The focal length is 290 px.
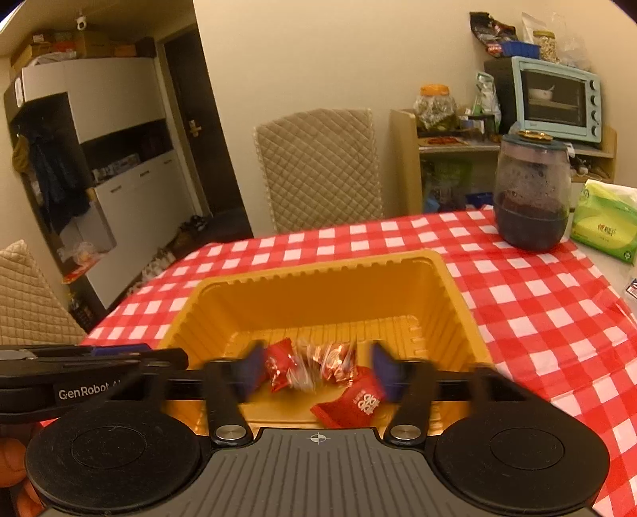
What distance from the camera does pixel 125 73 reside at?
179.2 cm

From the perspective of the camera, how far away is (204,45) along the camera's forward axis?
0.975 m

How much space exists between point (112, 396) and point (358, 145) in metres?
1.070

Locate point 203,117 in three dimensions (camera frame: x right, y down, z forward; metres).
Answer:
(-1.191, -1.634, 2.625)

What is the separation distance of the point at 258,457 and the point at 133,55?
3.262 metres

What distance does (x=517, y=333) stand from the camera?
0.254m

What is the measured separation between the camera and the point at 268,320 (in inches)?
13.35

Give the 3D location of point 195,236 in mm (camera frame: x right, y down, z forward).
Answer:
(-1229, -389, 2797)

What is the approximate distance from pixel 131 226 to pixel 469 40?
258.0 cm

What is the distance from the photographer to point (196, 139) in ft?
9.087

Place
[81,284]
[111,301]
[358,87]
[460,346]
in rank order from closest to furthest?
[460,346] < [358,87] < [81,284] < [111,301]

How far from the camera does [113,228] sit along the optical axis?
74.22 inches

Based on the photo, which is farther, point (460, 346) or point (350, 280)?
point (350, 280)

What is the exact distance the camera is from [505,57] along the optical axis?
707mm

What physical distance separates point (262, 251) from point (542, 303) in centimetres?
44.0

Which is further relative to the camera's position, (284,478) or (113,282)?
(113,282)

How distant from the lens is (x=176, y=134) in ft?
8.519

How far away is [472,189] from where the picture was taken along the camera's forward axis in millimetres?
1184

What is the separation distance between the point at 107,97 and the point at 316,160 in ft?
6.986

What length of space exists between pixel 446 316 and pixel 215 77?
4.479 feet

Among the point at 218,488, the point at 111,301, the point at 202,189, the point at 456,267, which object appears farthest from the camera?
the point at 202,189

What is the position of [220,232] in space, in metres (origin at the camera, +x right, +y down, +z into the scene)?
(-0.960, -0.421, 2.810)

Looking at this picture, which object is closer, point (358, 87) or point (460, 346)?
point (460, 346)
